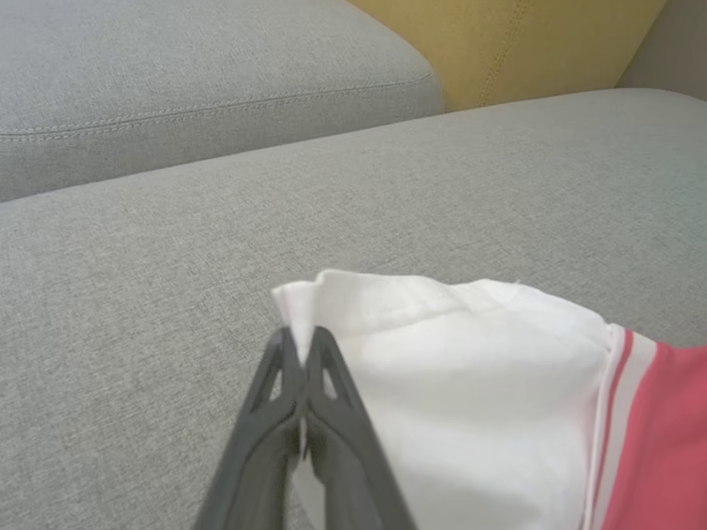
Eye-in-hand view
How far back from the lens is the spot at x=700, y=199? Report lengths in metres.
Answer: 0.347 metres.
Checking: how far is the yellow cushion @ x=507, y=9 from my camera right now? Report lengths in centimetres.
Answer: 57.2 centimetres.
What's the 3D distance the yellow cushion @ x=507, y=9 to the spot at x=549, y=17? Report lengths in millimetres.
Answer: 52 millimetres.
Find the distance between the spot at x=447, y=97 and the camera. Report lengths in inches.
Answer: 25.9 inches.
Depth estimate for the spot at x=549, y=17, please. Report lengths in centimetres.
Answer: 57.9 centimetres.
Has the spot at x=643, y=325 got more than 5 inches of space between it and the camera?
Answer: Yes.
